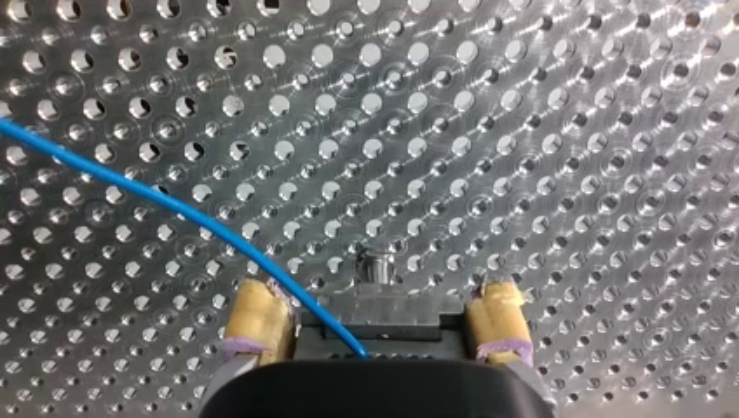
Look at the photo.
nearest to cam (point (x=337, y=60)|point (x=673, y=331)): point (x=337, y=60)
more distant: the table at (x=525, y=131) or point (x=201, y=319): point (x=201, y=319)
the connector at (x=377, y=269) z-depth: 24.9 cm
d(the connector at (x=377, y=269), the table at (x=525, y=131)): 9.2 cm
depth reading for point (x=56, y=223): 25.0 cm
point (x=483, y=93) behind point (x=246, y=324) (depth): 10.2 cm
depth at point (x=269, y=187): 24.3 cm
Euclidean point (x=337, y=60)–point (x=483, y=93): 6.4 cm
